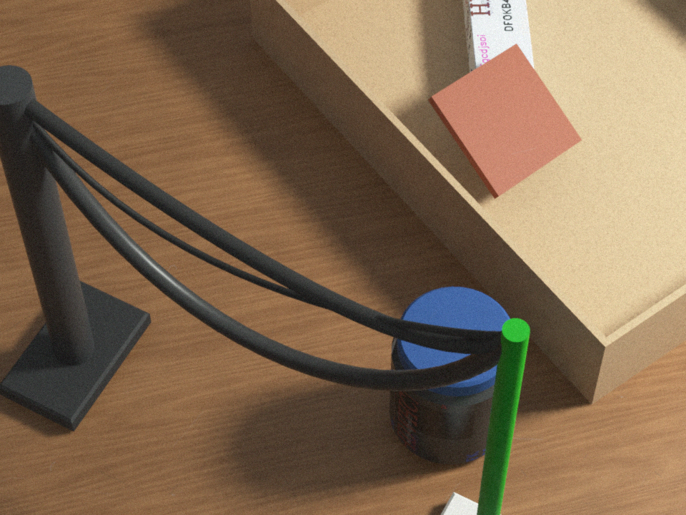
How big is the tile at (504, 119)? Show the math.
True span ~ 8.3 cm
Endpoints: (472, 71), (538, 169)
Span in the image = sqrt((538 - 472)**2 + (169 - 71)**2) = 118 px
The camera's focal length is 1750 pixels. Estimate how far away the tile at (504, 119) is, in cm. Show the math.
Distance = focal length * true span / span in the image = 1750 * 8.3 / 118 = 123.1 cm
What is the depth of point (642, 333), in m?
1.136
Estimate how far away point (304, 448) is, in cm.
115.5
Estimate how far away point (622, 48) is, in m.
1.341
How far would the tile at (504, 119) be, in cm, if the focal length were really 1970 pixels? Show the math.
Distance = focal length * true span / span in the image = 1970 * 8.3 / 118 = 138.6 cm
